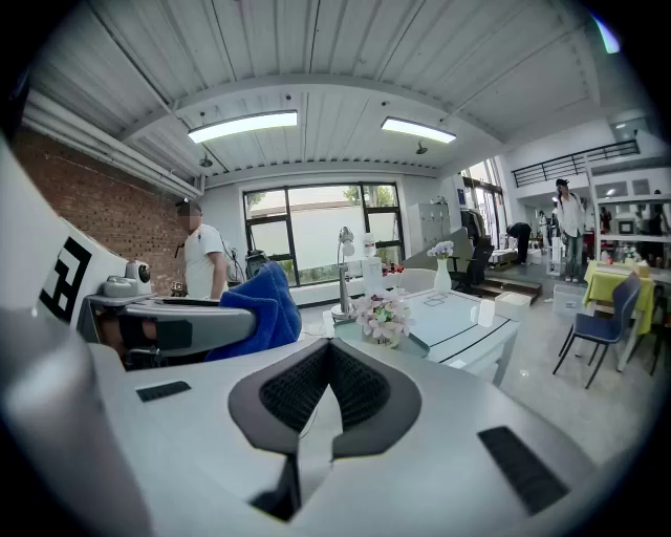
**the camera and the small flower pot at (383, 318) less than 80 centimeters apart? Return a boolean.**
True

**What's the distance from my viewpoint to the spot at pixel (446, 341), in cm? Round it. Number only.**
43

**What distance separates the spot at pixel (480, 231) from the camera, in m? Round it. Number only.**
3.04

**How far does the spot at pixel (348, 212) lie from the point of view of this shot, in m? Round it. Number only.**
3.32

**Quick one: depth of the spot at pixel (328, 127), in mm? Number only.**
1844

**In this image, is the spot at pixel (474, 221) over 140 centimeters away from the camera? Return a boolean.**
True

